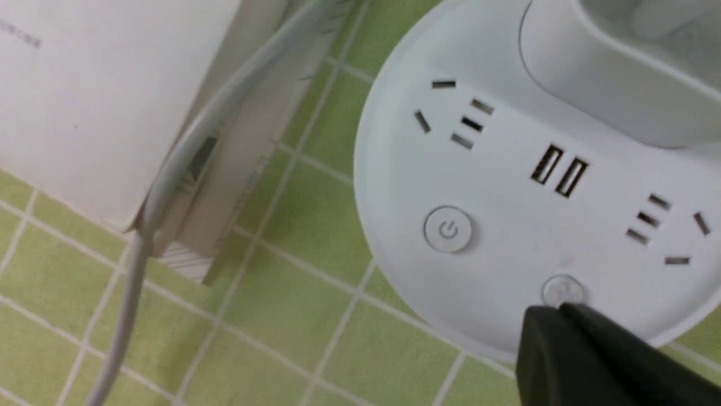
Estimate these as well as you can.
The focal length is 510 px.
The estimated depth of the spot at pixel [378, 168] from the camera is 17.3 cm.
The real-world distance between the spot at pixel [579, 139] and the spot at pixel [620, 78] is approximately 4.3 cm.
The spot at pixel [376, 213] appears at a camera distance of 17.6 cm.
